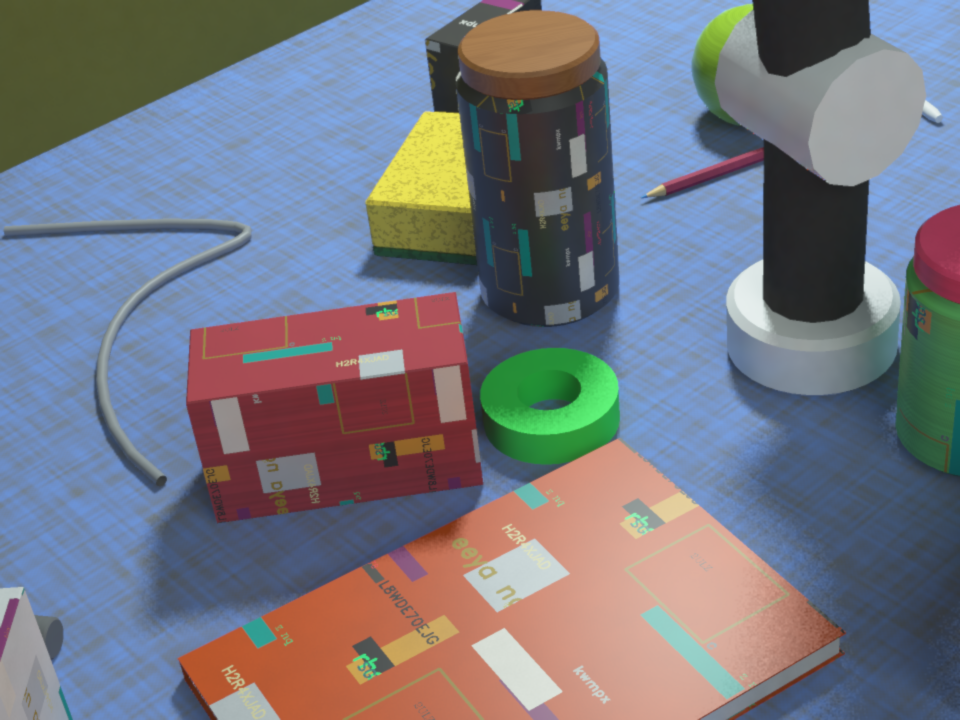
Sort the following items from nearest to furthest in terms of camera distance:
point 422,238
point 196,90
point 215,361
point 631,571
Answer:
point 631,571, point 215,361, point 422,238, point 196,90

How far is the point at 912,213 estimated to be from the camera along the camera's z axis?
949mm

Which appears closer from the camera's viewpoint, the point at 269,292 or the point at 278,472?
the point at 278,472

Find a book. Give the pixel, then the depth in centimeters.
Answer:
(534, 617), 71.0 centimeters

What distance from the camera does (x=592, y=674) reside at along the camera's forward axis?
682mm

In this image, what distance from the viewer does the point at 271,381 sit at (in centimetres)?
75.8

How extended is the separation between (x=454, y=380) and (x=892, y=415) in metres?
0.219

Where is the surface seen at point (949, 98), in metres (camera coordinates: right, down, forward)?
(0.295, -0.164, 1.047)

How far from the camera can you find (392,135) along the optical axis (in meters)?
1.079

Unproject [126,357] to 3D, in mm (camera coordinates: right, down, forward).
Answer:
(-194, -1, 913)

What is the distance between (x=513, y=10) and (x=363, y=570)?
44.0 cm

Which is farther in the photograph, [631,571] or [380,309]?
[380,309]

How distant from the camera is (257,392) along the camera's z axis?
0.753 m

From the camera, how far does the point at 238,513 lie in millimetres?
794

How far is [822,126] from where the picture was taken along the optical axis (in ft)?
2.400

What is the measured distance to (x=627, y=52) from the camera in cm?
113.8

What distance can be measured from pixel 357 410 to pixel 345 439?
1.8 centimetres

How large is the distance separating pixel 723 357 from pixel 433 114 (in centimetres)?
26.5
